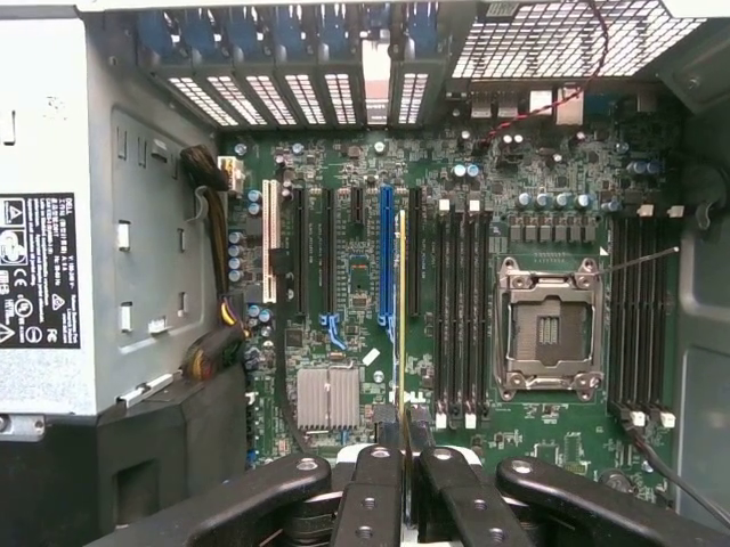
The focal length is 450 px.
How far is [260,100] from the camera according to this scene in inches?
10.36

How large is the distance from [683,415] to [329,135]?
31.9cm

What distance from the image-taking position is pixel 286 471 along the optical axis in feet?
0.319

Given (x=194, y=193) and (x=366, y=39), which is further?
(x=194, y=193)

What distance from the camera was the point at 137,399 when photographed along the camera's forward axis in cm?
21.2

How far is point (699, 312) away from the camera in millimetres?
300

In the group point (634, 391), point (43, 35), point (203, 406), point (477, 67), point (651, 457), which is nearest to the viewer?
point (43, 35)

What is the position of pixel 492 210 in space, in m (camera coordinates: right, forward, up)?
(0.088, 0.307, 0.047)

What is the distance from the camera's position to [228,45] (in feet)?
0.686

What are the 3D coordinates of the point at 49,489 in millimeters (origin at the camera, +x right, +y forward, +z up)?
(-132, 186, -88)

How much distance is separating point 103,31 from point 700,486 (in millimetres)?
430

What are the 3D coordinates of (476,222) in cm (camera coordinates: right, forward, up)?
(7.9, 31.5, 3.9)

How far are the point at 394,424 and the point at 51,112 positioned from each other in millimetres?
181

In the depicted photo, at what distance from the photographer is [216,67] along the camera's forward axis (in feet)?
0.713

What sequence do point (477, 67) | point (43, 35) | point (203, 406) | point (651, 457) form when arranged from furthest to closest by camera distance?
point (651, 457) > point (477, 67) > point (203, 406) > point (43, 35)

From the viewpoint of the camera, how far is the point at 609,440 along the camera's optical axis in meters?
0.322

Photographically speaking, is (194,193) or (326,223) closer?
(194,193)

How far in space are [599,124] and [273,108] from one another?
0.736 ft

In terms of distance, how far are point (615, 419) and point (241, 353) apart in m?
0.269

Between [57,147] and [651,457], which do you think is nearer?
[57,147]

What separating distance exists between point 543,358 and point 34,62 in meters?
0.328

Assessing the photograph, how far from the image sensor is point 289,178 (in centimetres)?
32.2

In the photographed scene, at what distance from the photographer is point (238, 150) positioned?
1.057 feet
